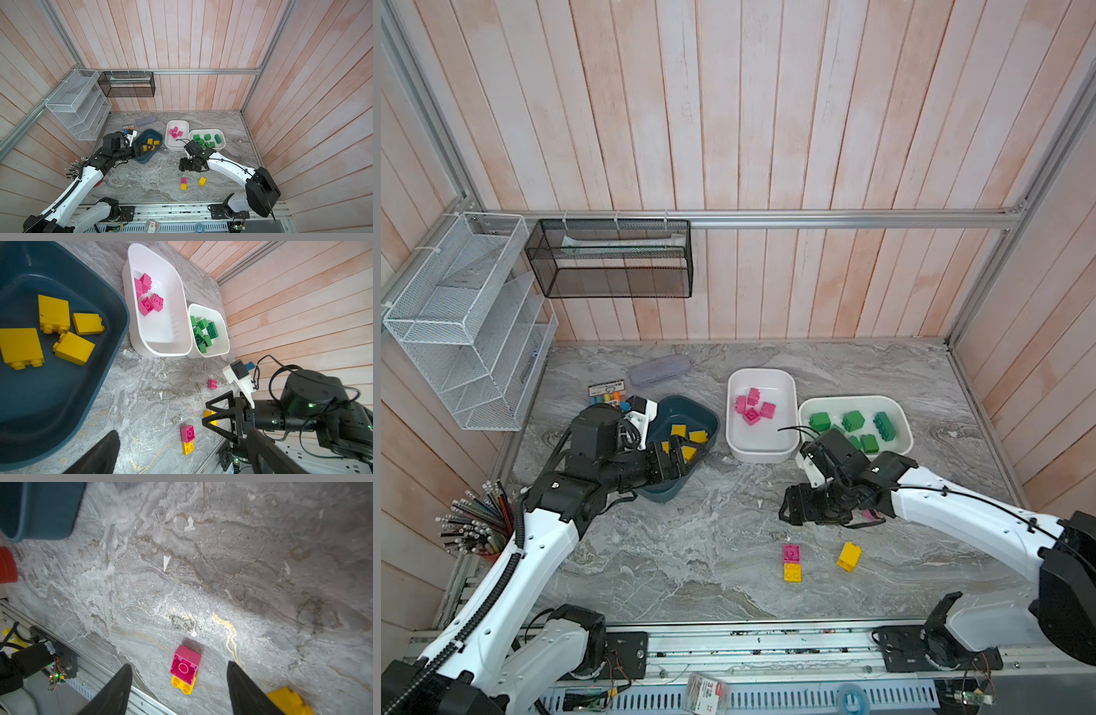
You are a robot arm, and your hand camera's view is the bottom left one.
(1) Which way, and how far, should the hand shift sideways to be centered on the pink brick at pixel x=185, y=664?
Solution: right: 1.1 cm
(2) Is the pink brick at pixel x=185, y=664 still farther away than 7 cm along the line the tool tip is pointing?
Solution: nope
